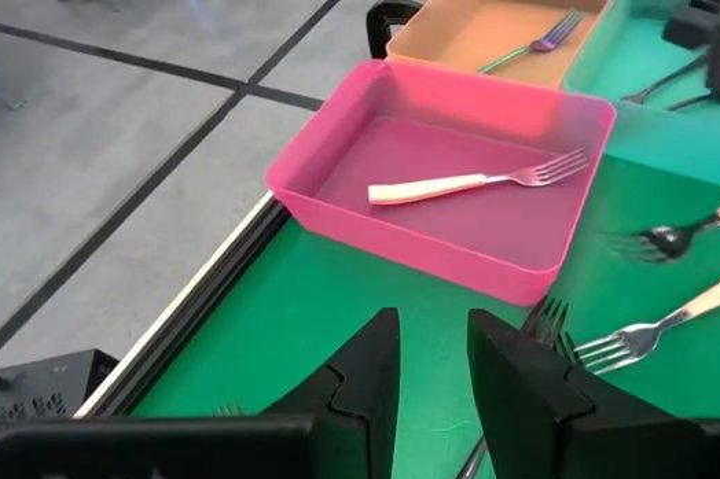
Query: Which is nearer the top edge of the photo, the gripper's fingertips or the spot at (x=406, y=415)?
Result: the gripper's fingertips
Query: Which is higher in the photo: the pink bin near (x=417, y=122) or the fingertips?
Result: the pink bin near (x=417, y=122)
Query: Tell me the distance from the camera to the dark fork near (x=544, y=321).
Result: 34.0cm
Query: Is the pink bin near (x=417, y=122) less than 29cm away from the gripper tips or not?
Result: no
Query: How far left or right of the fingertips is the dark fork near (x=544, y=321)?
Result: right by 10.6cm
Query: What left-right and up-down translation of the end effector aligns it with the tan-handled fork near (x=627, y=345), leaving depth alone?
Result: right by 16.0cm, down by 11.9cm
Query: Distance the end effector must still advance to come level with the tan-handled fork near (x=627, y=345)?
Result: 18.3cm
